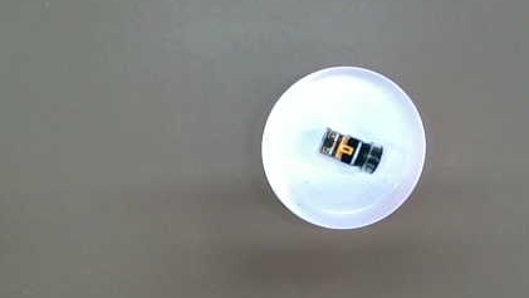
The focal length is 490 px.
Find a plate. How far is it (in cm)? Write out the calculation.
Pixel: (307, 187)
Edges: (261, 148), (425, 148)
Apparent span = 425 - 261 = 164 px
Physical span: about 18.5 cm
Depth = focal length * physical span / apparent span = 490 * 18.5 / 164 = 55.3 cm
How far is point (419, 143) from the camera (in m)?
0.55
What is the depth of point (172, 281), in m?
0.60
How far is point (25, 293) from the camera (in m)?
0.61
